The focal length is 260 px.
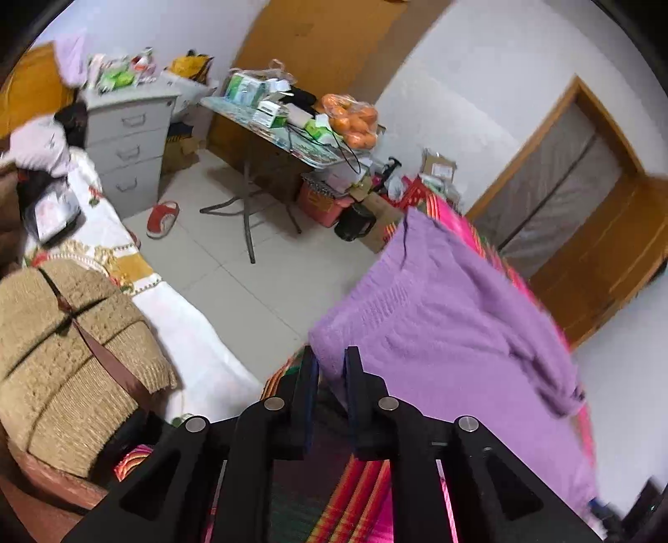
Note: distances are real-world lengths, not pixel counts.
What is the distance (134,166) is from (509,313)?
4.066ft

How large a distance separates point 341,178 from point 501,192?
1226mm

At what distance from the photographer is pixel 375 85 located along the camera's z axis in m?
1.194

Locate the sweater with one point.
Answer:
(438, 326)

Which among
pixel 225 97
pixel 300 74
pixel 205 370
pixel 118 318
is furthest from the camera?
pixel 300 74

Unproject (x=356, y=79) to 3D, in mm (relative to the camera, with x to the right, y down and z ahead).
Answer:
(122, -1053, 1000)

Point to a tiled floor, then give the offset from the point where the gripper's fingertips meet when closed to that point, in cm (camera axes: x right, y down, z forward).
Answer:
[258, 288], offset (-30.3, -2.7, 90.0)

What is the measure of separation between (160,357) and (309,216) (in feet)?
4.440

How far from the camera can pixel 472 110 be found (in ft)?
3.893

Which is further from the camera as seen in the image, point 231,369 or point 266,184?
point 266,184

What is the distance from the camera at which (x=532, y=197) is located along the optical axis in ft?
4.756

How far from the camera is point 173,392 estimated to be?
317 millimetres

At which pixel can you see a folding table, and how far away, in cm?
(266, 133), 68.3 cm

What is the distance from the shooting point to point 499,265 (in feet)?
1.701

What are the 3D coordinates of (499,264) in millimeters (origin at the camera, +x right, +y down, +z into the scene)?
(400, -53, 524)

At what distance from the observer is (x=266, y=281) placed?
1.074 meters

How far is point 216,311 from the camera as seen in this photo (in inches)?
34.34

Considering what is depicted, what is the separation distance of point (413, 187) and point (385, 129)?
496 mm

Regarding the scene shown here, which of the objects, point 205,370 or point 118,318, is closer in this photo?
point 118,318

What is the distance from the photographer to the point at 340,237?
1554mm

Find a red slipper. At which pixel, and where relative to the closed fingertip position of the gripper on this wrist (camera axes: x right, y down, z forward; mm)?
(163, 213), offset (-736, -354, 785)

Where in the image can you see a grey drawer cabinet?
[130,134]
